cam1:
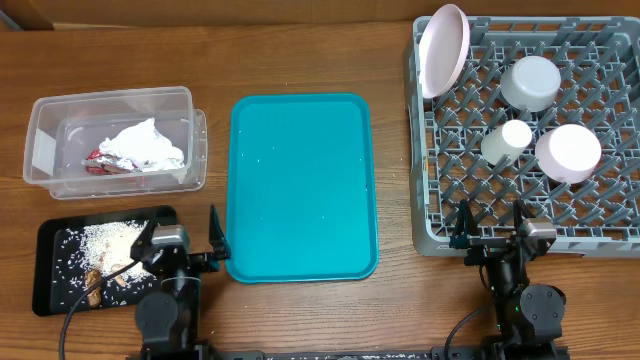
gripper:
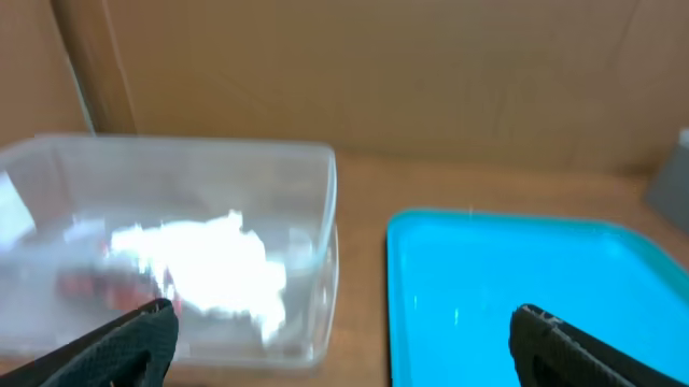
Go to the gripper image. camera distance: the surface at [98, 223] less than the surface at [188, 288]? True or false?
False.

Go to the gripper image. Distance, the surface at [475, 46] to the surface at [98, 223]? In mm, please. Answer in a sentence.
The distance from the surface at [475, 46] to the surface at [98, 223] is 556 millimetres.

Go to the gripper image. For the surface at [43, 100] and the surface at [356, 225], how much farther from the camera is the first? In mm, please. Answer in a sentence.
Depth-wise, the surface at [43, 100] exceeds the surface at [356, 225] by 154 millimetres.

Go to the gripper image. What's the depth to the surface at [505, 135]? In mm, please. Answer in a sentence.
The surface at [505, 135] has a depth from the camera of 585 millimetres.

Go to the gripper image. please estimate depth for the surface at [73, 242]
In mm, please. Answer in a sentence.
The surface at [73, 242] appears at a camera distance of 373 millimetres.

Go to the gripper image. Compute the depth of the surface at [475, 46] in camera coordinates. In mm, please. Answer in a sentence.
Seen from the camera, the surface at [475, 46] lies at a depth of 518 millimetres.

